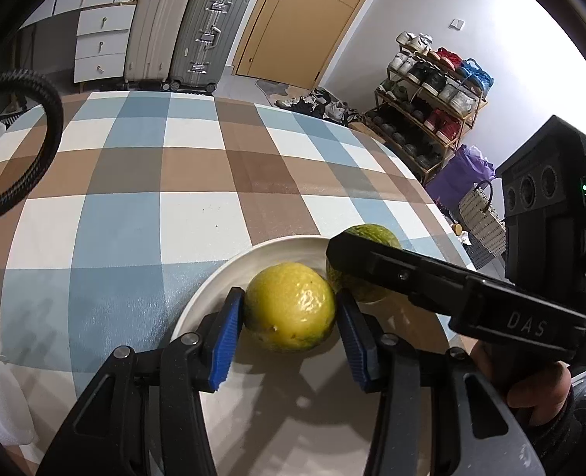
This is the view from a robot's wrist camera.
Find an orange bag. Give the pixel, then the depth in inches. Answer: no orange bag in this image
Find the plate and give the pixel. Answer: (205, 295)
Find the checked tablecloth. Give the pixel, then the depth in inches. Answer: (143, 206), 6.0 inches
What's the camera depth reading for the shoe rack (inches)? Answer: 45.3 inches
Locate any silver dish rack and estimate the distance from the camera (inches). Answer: not in the image
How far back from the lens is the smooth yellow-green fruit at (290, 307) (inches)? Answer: 3.9 inches
